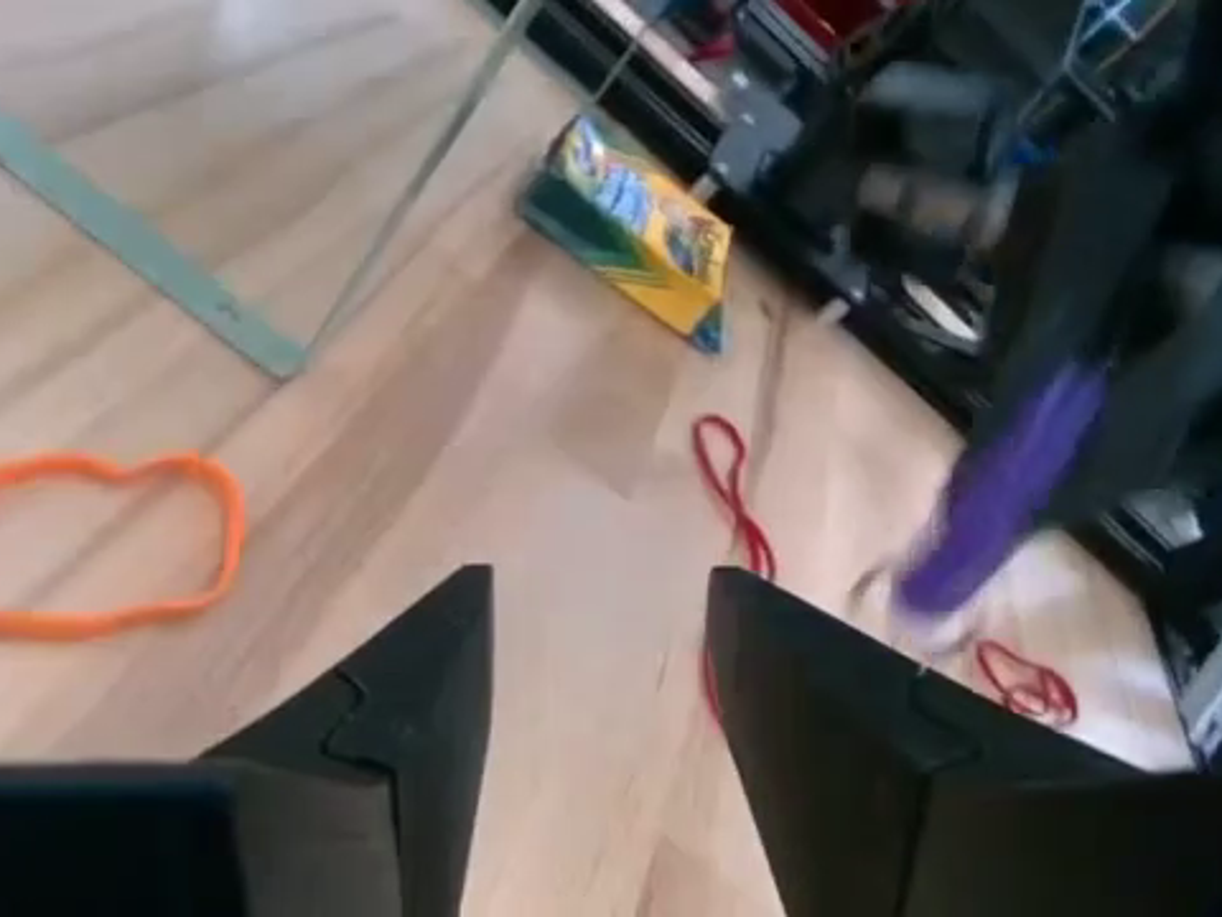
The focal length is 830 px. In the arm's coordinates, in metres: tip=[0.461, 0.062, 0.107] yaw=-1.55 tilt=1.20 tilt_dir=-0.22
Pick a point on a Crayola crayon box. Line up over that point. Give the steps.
Crayola crayon box: pixel (607, 205)
Going straight down, the gripper lands at: (315, 856)
Offset right in the image ≈ 0.065 m
Offset up in the image ≈ 0.277 m
Image right, in the arm's axes = (cos(yaw), sin(yaw)) = (cos(-1.55), sin(-1.55)) = (0.021, -1.000)
Image up, in the arm's axes = (-sin(yaw), cos(yaw)) = (1.000, 0.021)
Move = offset right × image right + offset up × image up = 0.065 × (0.021, -1.000) + 0.277 × (1.000, 0.021) = (0.278, -0.059) m
Goal = tip + move = (0.461, 0.062) + (0.278, -0.059) = (0.739, 0.003) m
Distance to move = √(0.278² + (-0.059)²) = 0.284 m
Lined up to begin with (within 0.02 m)? 0.284 ≥ 0.02, so no
